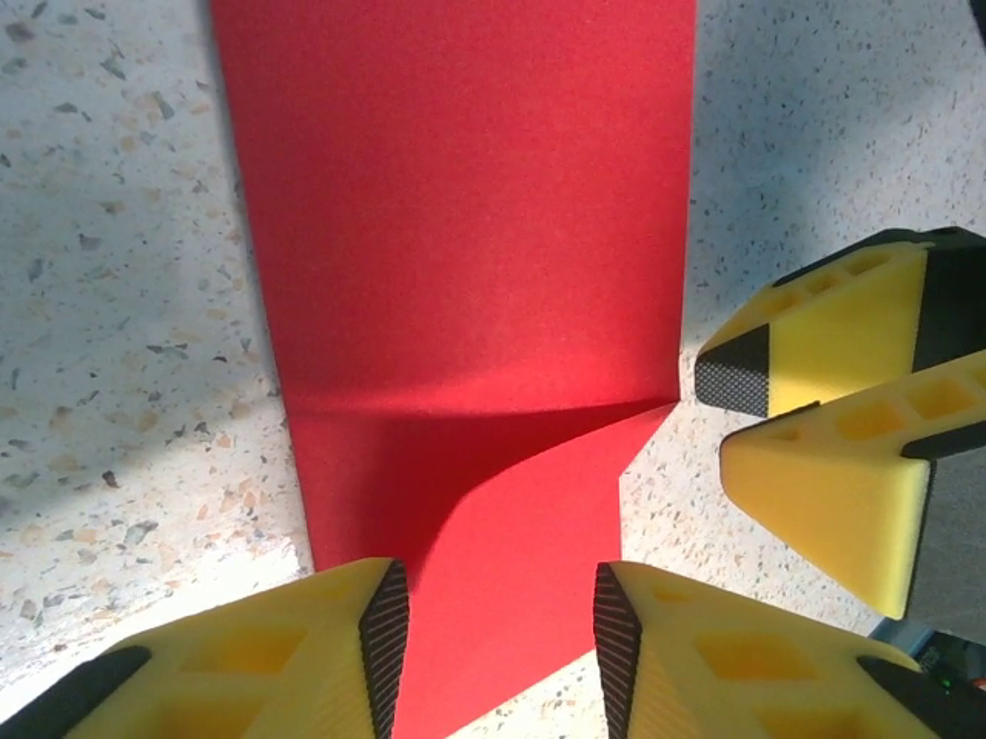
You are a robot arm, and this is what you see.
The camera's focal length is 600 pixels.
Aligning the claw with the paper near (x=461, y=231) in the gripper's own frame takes 1.0cm left and 3.8cm up.
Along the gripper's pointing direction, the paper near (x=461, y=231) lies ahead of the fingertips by 7.2cm.
